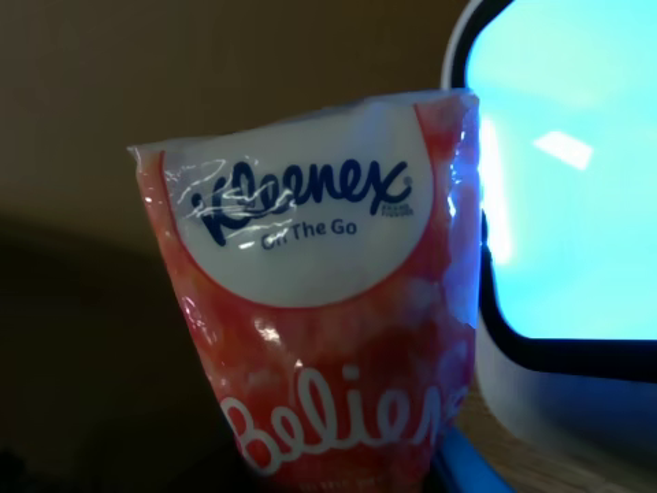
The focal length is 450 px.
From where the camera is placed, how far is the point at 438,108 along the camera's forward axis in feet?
0.201

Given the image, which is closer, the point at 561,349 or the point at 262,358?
the point at 262,358

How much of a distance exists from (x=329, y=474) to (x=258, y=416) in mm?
14

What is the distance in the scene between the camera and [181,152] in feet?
0.202

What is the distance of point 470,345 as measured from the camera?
70 millimetres

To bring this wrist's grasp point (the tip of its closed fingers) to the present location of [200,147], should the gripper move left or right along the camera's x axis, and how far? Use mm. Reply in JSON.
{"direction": "left", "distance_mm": 19}

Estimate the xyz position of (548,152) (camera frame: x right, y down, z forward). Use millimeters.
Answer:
(44, -19, 88)

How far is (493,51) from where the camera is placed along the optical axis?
9.9 centimetres

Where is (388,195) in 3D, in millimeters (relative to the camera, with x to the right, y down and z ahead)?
(8, -7, 60)

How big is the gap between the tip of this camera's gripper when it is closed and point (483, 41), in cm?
8.9

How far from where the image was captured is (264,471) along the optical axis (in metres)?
0.066

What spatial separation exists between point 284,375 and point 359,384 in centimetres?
1.1

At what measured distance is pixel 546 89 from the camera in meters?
0.088

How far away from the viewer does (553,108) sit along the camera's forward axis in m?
0.087

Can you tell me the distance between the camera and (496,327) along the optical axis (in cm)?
9.8

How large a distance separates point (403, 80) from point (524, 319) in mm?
156

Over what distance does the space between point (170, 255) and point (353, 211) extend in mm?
27

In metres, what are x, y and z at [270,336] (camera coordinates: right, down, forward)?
(-0.008, 0.012, 0.061)

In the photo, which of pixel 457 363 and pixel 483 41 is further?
pixel 483 41

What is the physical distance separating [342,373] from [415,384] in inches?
0.44

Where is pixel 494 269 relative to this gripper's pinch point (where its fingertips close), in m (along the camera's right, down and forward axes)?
(0.036, -0.030, 0.004)

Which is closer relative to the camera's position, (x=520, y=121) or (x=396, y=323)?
(x=396, y=323)

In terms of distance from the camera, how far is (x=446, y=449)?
0.216ft
